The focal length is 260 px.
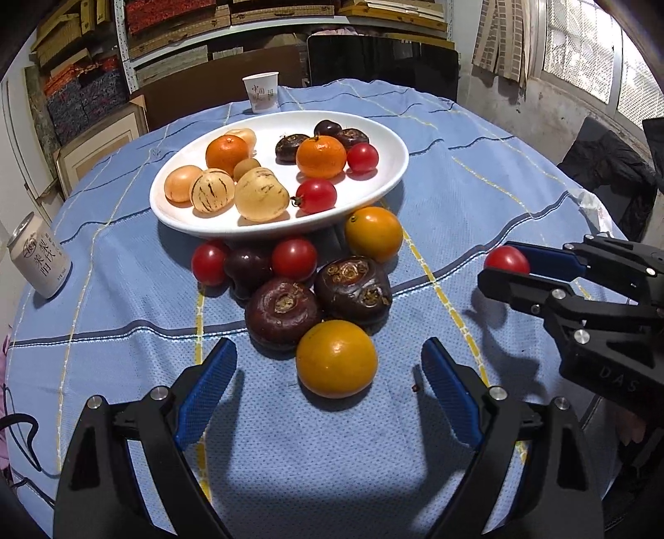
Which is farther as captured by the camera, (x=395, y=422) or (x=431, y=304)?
(x=431, y=304)

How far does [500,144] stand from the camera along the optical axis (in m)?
0.307

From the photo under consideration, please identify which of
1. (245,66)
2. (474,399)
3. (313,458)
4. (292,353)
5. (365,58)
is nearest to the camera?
(474,399)

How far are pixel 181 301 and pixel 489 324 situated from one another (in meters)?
0.206

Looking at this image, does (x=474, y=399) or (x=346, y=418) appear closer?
(x=474, y=399)

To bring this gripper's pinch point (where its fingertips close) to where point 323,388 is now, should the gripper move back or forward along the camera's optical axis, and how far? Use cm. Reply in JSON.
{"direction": "back", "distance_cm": 3.1}

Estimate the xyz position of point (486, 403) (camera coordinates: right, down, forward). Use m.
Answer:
(0.052, 0.043, 0.064)

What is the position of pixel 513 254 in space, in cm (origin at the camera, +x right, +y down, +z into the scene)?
(10.3, -1.1, 11.5)

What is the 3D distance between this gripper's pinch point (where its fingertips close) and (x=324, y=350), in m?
0.029

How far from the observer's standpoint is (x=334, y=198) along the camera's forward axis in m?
0.179

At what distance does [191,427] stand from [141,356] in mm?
98

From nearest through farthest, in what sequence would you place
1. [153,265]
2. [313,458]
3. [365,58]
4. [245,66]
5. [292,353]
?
1. [313,458]
2. [292,353]
3. [153,265]
4. [245,66]
5. [365,58]

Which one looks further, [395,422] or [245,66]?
[245,66]

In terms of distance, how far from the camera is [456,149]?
0.982 feet

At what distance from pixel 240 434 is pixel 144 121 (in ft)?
4.572

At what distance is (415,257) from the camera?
177 millimetres

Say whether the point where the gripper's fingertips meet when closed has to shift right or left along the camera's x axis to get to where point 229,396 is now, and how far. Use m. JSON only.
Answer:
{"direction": "left", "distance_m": 0.053}

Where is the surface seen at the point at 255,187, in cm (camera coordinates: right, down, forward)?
(-4.9, -5.8, 16.1)

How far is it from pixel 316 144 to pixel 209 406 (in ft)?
0.667

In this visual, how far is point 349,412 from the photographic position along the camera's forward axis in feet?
0.371

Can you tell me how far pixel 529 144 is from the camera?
0.975 m

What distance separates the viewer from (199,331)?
0.143 meters

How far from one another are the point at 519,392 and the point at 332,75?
4.834 feet

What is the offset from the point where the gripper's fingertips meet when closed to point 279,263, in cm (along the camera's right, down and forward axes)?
(-2.9, -4.1, 1.8)

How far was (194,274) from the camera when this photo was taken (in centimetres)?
15.2

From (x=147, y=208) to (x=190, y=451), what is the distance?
0.853ft

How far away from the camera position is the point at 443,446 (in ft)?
0.314
